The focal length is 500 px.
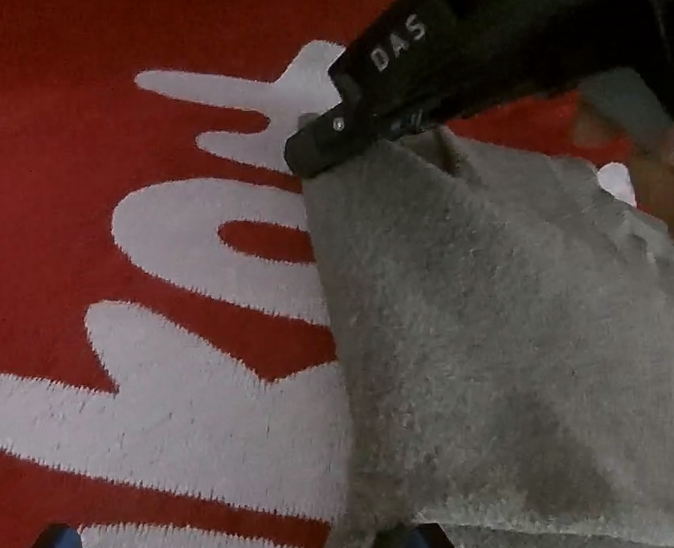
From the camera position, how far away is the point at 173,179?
0.599ft

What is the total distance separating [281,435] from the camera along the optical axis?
0.421ft

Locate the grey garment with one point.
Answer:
[520, 370]

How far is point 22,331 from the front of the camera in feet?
0.424

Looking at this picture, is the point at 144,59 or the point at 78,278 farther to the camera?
the point at 144,59

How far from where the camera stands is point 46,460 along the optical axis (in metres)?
0.108

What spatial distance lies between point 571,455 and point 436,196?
97mm

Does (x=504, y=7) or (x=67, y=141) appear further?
(x=67, y=141)

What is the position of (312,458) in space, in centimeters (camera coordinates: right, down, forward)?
(-0.6, 4.9, 12.6)

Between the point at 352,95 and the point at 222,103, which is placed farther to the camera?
the point at 222,103

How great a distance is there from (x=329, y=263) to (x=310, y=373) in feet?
0.129

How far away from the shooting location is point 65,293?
0.141 m

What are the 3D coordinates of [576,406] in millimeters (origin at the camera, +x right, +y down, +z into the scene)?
(80, 38, 145)

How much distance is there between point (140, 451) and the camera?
0.380 ft

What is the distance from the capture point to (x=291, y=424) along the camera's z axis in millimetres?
131

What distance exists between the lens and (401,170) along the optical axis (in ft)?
0.592

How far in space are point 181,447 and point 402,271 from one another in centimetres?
8.6

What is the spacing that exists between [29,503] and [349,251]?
123 millimetres
